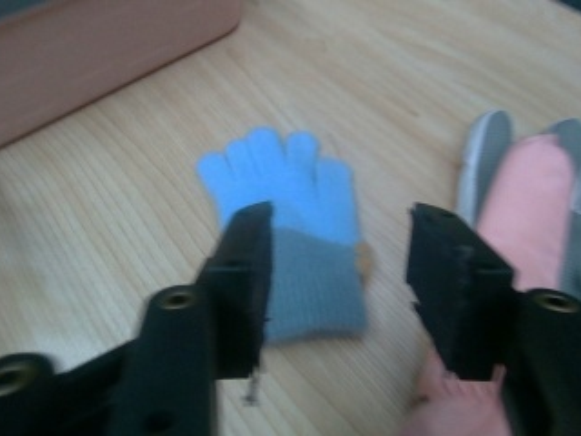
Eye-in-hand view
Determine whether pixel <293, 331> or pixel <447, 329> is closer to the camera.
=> It's pixel <447, 329>.
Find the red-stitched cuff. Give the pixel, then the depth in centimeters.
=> I'd need a view that shows the red-stitched cuff, and this one doesn't.
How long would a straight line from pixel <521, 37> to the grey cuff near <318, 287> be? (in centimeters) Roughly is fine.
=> Around 27 cm.
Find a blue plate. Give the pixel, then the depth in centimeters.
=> I don't see a blue plate.
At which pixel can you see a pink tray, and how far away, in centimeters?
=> <55, 55>, 24 cm
